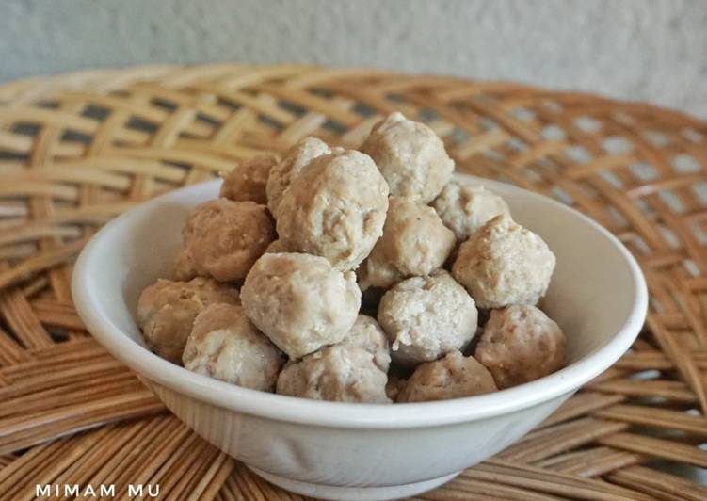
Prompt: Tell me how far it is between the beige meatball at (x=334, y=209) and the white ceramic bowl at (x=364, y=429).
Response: 6.6 cm

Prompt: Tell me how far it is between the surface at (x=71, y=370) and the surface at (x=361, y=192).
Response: 12.3 cm

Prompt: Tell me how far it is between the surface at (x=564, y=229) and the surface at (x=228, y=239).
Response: 12.2 cm

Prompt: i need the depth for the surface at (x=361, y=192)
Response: 32.7 cm

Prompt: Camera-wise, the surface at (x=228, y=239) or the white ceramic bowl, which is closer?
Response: the white ceramic bowl

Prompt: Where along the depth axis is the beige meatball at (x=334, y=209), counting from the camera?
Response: 32.4 cm

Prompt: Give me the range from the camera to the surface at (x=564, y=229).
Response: 40.3 cm

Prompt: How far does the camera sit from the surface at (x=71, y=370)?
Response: 38.4 cm

